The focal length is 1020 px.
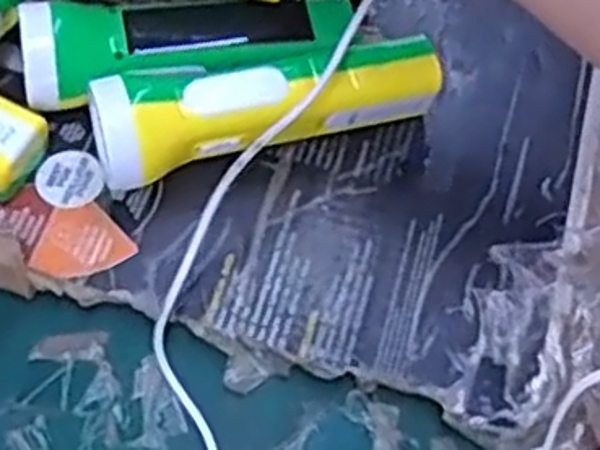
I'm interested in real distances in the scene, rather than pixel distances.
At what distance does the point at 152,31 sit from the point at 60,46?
0.169 ft

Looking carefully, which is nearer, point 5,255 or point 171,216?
point 5,255

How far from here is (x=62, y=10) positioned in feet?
1.568

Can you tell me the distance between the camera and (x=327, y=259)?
48.2 cm

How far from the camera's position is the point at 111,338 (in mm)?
467

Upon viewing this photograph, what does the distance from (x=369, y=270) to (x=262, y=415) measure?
0.274 ft

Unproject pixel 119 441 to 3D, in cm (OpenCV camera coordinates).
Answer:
(-7.9, 9.4, 44.7)

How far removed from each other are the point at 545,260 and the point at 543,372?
56 mm

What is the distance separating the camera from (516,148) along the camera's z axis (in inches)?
20.32

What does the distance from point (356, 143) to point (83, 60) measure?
141mm

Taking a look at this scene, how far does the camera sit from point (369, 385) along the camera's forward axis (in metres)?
0.460

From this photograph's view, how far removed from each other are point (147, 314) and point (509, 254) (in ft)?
0.566

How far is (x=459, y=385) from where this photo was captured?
0.459 metres

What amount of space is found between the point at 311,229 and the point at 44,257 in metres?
0.125

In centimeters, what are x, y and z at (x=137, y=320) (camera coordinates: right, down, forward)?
(-7.5, 4.4, 46.9)

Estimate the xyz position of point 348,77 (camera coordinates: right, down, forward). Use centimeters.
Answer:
(2.3, -6.9, 47.5)

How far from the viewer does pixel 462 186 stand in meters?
0.507

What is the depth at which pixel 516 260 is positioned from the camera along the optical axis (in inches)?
19.20

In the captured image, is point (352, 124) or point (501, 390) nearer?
point (501, 390)

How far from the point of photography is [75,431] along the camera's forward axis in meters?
0.448

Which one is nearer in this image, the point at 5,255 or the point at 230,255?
the point at 5,255
